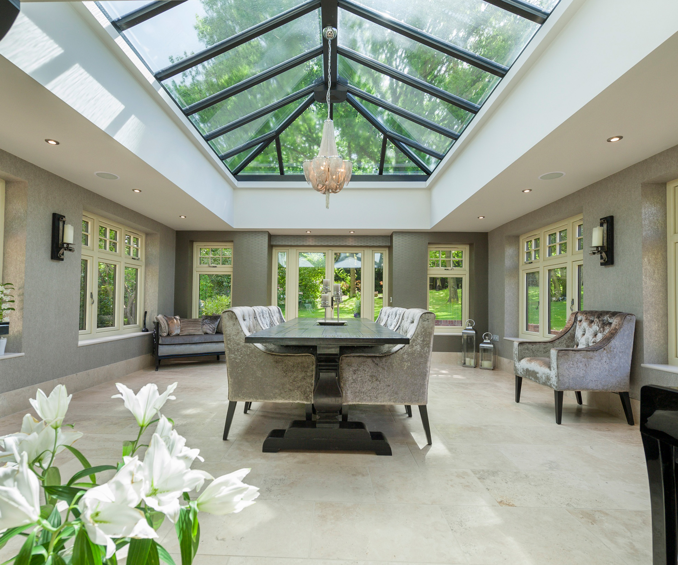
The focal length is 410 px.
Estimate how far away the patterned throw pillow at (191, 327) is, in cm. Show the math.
Edge pixels: (179, 333), (202, 334)
Real span ≈ 35.4 cm
Span in pixels = √((202 - 179)² + (334 - 333)²) = 23 px
Depth = focal length × real span / span in pixels = 410 × 35.4 / 23 = 631.0 cm
